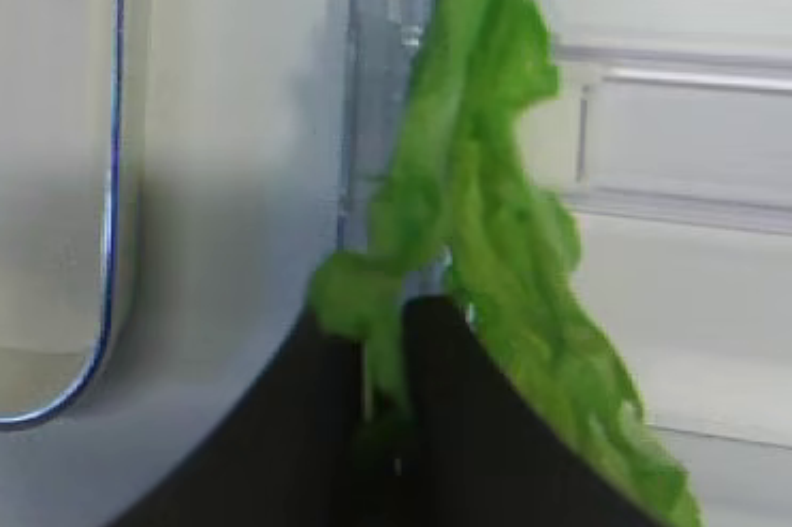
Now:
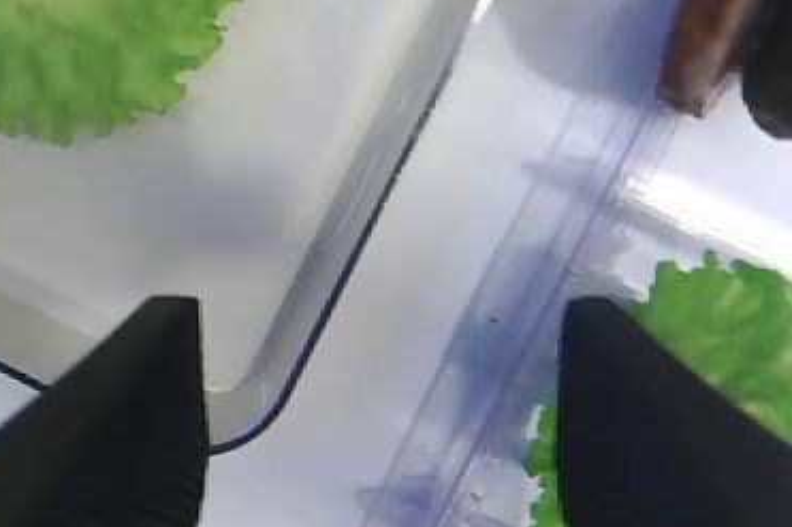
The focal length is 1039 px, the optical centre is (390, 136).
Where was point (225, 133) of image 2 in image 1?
out of view
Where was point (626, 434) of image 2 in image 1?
on the gripper
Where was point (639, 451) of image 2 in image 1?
on the gripper
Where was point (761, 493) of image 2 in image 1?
on the gripper
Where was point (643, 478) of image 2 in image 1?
on the gripper
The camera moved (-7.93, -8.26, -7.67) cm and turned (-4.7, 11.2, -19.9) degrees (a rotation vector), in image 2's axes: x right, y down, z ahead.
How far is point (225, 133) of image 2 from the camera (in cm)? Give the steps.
In image 1: out of view, so can't triangulate
Depth ≈ 30.2 cm
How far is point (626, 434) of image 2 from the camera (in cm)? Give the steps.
In image 1: it moves with the camera, so can't triangulate
Depth ≈ 9.4 cm
